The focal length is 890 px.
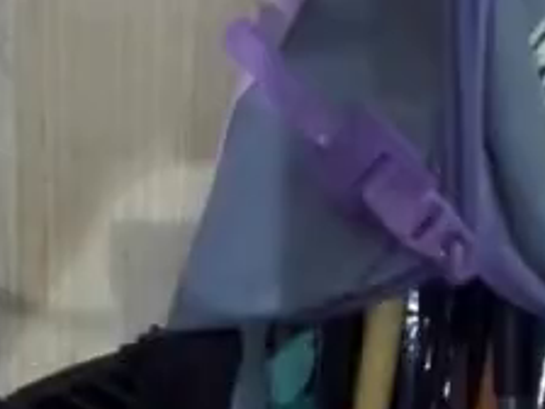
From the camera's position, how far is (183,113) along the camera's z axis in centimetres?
25.5

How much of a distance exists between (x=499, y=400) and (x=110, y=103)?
0.133 meters

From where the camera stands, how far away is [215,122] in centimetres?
25.5

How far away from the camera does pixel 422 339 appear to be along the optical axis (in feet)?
0.775

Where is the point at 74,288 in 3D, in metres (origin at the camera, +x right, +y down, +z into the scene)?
(-0.058, 0.025, 0.278)

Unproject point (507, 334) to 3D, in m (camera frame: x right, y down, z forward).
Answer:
(0.061, 0.034, 0.225)

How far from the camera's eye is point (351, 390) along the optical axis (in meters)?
0.250

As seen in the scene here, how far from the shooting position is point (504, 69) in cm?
18.5

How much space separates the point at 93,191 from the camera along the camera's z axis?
26.6 cm

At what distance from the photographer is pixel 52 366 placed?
288mm

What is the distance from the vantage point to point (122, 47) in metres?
0.250

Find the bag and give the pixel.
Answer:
(446, 174)
